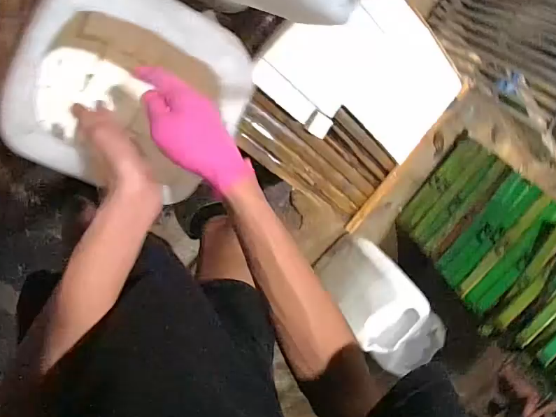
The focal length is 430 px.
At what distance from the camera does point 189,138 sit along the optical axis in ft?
1.282

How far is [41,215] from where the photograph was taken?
117.7 centimetres

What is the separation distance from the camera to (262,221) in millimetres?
379

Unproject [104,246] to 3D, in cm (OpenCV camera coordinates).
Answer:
(-15.0, 3.3, 35.0)

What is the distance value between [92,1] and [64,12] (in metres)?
0.031

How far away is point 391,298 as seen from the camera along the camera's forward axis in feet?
4.616

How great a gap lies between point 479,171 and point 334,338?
135.9 centimetres

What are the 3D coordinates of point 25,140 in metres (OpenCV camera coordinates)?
(-0.254, -0.070, 0.379)

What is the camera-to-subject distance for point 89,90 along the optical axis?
1.720ft

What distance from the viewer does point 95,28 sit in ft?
1.612

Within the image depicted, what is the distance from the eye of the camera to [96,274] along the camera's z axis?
349mm

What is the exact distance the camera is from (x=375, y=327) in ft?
4.602

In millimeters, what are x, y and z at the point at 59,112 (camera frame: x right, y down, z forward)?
(-287, -128, 505)

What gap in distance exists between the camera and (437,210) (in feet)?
5.290
